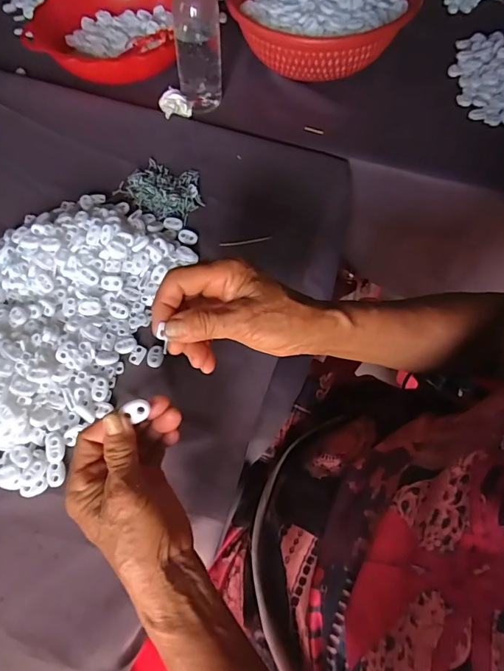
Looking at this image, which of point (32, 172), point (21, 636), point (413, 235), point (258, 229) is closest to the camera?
point (21, 636)

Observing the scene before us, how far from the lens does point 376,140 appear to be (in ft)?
1.92

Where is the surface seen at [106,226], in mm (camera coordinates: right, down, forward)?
(-158, -118, 472)

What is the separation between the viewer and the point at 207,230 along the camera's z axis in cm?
50.4

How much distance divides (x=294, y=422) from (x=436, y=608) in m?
0.25

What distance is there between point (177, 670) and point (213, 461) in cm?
15.4

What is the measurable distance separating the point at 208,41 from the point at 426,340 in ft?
1.62

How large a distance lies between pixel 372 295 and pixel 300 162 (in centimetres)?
38.2

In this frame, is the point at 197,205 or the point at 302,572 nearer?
the point at 302,572

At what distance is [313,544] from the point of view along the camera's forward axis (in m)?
0.34

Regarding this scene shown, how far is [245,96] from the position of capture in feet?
2.11

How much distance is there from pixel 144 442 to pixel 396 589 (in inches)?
7.29

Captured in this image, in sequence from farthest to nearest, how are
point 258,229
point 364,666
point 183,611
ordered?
point 258,229, point 183,611, point 364,666

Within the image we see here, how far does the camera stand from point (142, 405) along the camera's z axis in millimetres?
301

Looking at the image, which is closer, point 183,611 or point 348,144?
point 183,611

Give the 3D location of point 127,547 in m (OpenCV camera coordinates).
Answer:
(-0.075, 0.127, 0.267)

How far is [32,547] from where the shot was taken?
1.169 feet

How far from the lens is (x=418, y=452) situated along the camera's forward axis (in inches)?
12.71

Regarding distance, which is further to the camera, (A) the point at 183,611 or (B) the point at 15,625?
(B) the point at 15,625

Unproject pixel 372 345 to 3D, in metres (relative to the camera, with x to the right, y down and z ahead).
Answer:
(0.094, 0.007, 0.356)

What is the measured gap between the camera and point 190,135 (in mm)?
586

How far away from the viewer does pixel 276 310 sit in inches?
11.88

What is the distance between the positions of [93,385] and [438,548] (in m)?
0.30
